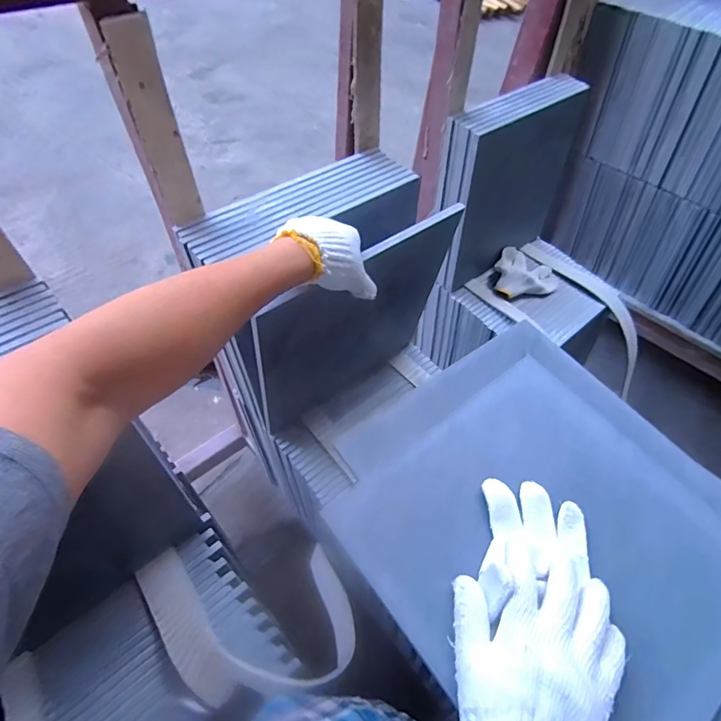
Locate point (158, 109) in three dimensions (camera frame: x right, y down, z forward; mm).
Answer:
(-191, -238, 410)

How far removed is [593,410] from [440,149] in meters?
0.486

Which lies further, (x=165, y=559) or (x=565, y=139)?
(x=565, y=139)

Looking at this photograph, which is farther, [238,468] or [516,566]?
[238,468]

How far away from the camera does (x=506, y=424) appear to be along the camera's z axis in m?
0.461

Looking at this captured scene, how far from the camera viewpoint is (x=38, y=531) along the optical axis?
7.50 inches

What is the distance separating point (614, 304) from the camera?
3.034 feet

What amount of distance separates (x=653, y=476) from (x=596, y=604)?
0.167 metres

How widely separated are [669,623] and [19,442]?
1.608 ft

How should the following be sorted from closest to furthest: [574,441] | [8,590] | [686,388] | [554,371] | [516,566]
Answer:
[8,590]
[516,566]
[574,441]
[554,371]
[686,388]

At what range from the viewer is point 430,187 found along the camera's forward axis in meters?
0.783

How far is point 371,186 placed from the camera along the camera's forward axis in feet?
1.844

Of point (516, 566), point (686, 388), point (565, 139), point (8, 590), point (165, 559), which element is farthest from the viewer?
point (686, 388)

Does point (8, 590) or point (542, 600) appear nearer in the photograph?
point (8, 590)

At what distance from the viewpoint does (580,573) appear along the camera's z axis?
1.196ft

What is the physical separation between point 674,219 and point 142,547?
1.388 metres

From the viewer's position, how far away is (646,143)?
108.9 centimetres

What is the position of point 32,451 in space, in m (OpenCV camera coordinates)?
(-0.149, 0.041, 0.197)

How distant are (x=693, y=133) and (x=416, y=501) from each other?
1.168 meters

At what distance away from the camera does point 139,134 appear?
1.352ft

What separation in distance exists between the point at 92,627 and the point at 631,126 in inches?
57.83

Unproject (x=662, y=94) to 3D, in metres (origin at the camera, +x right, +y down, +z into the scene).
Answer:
(0.712, -0.628, 1.022)

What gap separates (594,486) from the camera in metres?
0.432
